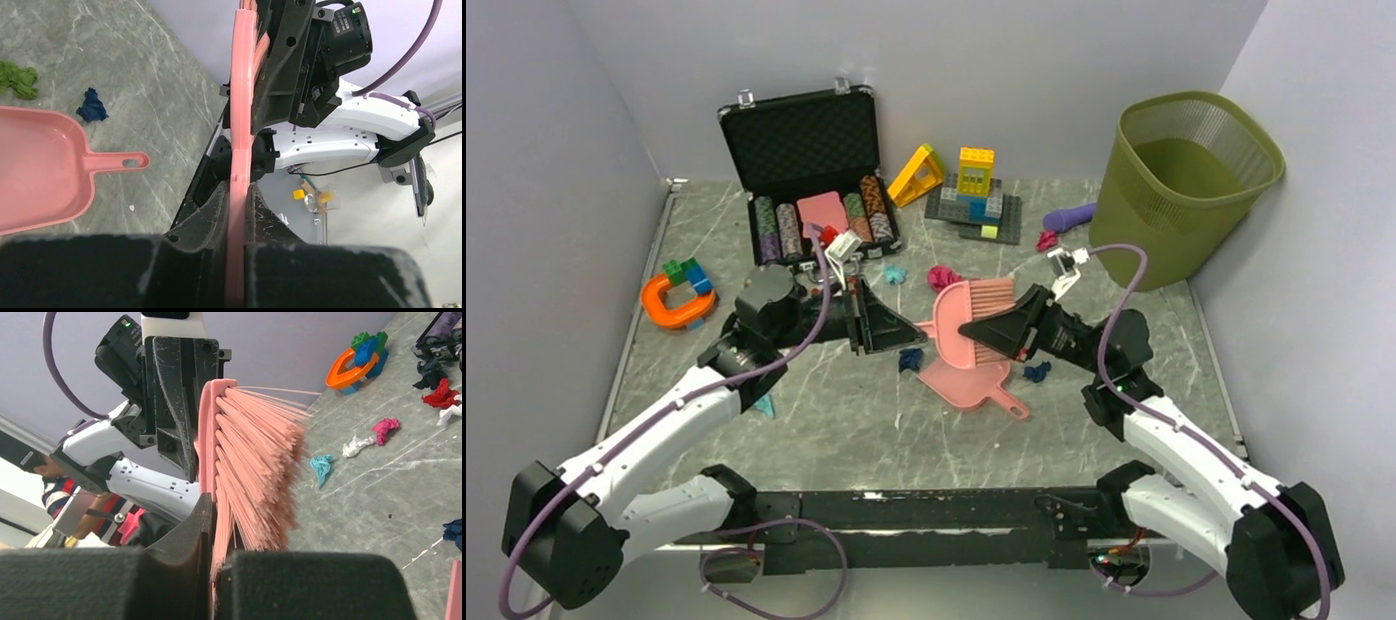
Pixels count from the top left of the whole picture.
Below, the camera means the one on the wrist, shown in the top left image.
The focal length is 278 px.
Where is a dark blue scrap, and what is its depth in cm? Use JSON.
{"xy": [91, 105], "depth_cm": 39.5}
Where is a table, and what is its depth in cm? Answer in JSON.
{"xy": [142, 77], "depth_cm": 52.3}
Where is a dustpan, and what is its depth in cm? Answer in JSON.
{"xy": [25, 167], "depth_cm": 31.8}
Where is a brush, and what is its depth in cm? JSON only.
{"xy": [240, 115], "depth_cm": 13.6}
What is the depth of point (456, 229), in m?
1.187
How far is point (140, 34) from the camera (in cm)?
56.0
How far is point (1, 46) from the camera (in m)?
0.344
